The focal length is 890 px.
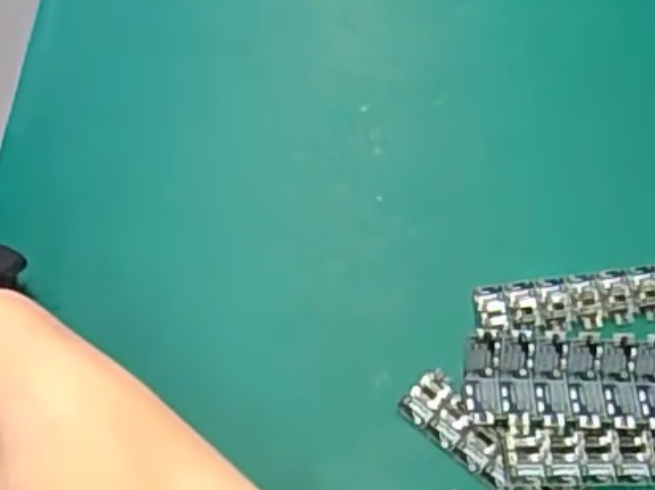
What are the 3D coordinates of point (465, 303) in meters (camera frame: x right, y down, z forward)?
(0.047, 0.020, 0.302)

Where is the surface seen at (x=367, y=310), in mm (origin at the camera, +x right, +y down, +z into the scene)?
(14, 22, 305)

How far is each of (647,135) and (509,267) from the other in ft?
0.272

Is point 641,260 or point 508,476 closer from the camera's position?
point 508,476

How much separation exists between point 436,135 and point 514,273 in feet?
0.213

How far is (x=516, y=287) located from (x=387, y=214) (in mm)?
53

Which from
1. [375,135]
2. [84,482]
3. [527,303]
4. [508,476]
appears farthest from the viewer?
[375,135]

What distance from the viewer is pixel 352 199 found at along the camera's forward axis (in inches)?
12.78

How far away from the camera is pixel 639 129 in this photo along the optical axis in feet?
1.116

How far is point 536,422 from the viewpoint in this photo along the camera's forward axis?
0.277 metres

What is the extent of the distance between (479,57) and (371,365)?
0.456ft

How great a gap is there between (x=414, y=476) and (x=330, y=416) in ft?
0.107

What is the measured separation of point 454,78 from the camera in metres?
0.352

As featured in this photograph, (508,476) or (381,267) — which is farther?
(381,267)

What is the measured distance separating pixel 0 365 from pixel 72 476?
0.039 meters

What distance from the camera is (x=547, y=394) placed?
283mm

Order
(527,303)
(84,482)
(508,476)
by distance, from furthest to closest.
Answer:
(527,303), (508,476), (84,482)

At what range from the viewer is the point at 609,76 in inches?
13.83

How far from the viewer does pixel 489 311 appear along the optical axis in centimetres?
30.0

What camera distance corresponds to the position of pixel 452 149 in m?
0.338

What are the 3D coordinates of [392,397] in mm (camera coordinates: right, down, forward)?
(21, 49, 288)

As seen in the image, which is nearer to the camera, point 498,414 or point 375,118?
point 498,414

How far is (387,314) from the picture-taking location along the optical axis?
0.994 feet
